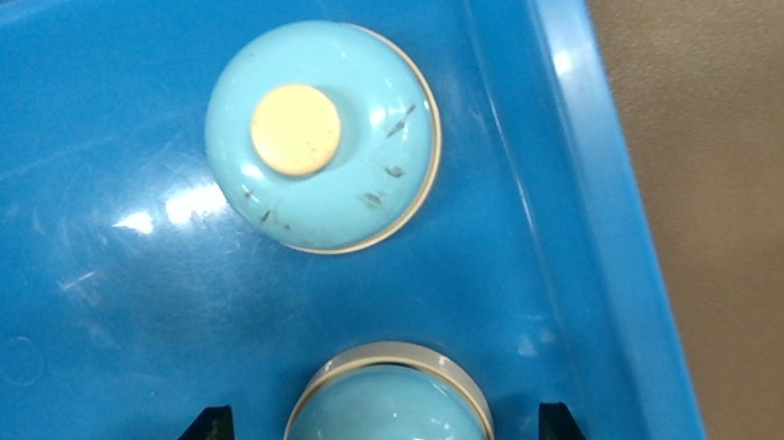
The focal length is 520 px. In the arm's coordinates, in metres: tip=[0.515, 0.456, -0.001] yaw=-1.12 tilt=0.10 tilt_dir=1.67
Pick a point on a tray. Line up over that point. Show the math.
Tray: pixel (145, 310)
Where the gripper would land: (386, 413)
Error right in the image ~ -0.078 m
Error up in the image ~ 0.032 m
Image right, in the arm's axes = (cos(yaw), sin(yaw)) = (cos(-1.12), sin(-1.12)) = (0.436, -0.900)
Image up, in the arm's axes = (-sin(yaw), cos(yaw)) = (0.900, 0.436)
Move = error right * image right + error up * image up = -0.078 * (0.436, -0.900) + 0.032 * (0.900, 0.436) = (-0.005, 0.084) m
Goal = tip + move = (0.515, 0.456) + (-0.005, 0.084) = (0.510, 0.540) m
Distance to move = sqrt((-0.005)**2 + 0.084**2) = 0.084 m
Lined up to begin with (within 0.02 m)? 0.084 >= 0.02, so no
